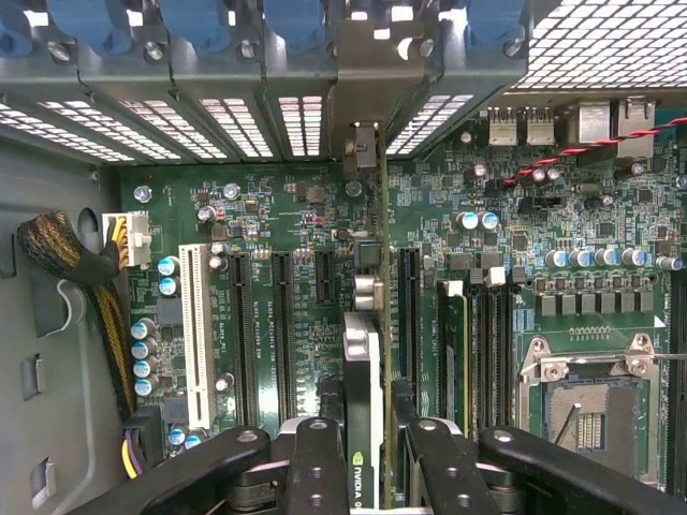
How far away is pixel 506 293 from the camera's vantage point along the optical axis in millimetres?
207

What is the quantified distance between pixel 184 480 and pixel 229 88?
0.286 ft

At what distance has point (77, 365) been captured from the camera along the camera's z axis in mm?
173

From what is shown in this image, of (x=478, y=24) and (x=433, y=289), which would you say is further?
(x=433, y=289)

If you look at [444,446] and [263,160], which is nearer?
[444,446]

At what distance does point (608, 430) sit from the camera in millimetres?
221

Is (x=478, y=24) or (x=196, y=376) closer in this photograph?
(x=478, y=24)

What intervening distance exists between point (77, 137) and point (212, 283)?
86mm

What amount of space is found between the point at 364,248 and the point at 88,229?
128 millimetres

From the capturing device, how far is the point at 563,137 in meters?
0.198

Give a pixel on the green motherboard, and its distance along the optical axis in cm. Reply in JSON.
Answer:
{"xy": [269, 216], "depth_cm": 20.5}

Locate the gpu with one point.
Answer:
(363, 348)

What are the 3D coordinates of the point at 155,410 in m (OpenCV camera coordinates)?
(-0.090, 0.071, 0.202)

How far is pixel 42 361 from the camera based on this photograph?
0.492ft

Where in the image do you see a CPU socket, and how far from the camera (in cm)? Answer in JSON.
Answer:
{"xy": [585, 401], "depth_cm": 21.9}

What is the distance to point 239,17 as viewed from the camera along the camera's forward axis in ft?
0.301

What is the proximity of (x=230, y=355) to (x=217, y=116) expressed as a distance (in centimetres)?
12.3

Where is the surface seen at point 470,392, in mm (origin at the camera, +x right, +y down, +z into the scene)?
(64, 65, 210)

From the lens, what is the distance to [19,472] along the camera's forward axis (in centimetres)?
13.8

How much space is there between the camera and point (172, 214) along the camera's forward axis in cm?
20.2
